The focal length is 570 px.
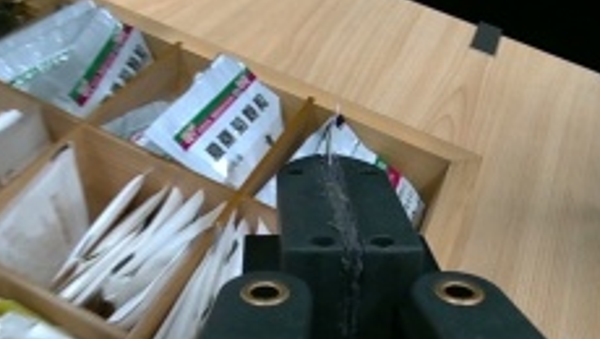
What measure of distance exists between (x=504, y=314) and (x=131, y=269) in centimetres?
13.8

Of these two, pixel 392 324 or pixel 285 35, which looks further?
pixel 285 35

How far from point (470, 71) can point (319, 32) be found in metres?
0.122

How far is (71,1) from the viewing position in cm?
28.1

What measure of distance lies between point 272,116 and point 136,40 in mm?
75

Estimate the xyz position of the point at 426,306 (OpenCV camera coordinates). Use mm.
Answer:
(17, 18, 75)

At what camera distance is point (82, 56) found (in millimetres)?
248

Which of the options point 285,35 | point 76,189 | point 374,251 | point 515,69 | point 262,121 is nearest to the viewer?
point 374,251

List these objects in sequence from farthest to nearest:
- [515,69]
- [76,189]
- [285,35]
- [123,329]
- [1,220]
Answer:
[515,69], [285,35], [76,189], [1,220], [123,329]

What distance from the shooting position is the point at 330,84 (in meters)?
0.405

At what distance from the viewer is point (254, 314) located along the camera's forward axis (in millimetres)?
73

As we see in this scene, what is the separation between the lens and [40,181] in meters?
0.202

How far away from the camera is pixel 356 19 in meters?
0.479

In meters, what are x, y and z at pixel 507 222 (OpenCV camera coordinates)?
(0.123, 0.032, 0.337)

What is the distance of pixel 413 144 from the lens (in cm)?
25.1

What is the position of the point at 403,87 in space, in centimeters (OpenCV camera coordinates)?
(7.5, -5.9, 42.0)

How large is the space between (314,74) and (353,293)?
0.337 meters

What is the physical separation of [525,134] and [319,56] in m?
0.159

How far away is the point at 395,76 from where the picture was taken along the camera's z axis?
42.7cm

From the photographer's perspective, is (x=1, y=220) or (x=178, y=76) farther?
(x=178, y=76)

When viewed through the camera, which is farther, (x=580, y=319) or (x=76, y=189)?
(x=580, y=319)

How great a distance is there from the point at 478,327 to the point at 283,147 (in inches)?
6.84

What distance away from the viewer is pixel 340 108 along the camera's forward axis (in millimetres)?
258
